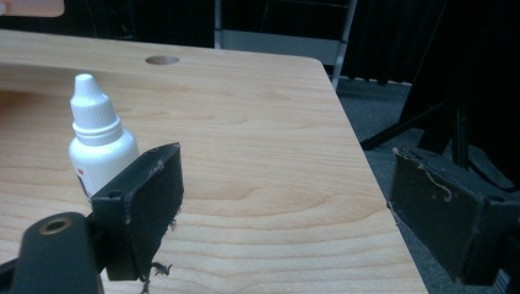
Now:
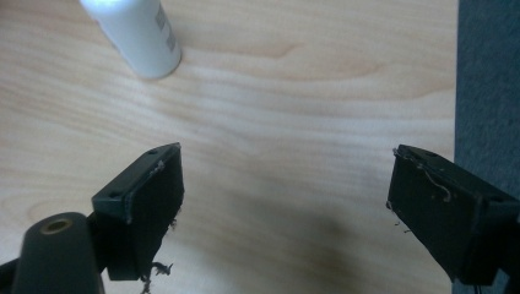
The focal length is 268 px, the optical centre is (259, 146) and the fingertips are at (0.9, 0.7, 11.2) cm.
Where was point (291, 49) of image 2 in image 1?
[250, 192]
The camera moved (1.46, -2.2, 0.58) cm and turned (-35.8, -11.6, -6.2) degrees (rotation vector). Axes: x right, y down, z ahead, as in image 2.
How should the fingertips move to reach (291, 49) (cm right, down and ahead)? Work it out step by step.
In image 1: (250, 192)
Lens distortion: small
Without the rotation = (250, 192) rotated by (35.8, 11.6, 6.2) degrees = (313, 16)
Parallax in y = 16 - 49 = -33 px
Pixels from centre = 16 - 146 = -130 px
Depth = (focal length × move down - pixels from centre × move ahead) / parallax = (268 × (-2.2) - (-130) × 0.58) / (-33) = (-589.6 - (-75.4)) / (-33) = -514.2 / (-33) = 15.6 cm
Right of the camera = (x - centre x) × depth / focal length = (291 - 259) × 15.6 / 268 = 1.9 cm
Down from the camera = (y - centre y) × depth / focal length = (49 - 146) × 15.6 / 268 = -5.6 cm
From the fingertips = (right, down, depth) - fingertips = (1.9, -5.6, 15.6) - (0.9, 0.7, 11.2) = (1.0, -6.3, 4.4) cm
If I closed now, would that point be between the fingertips? no
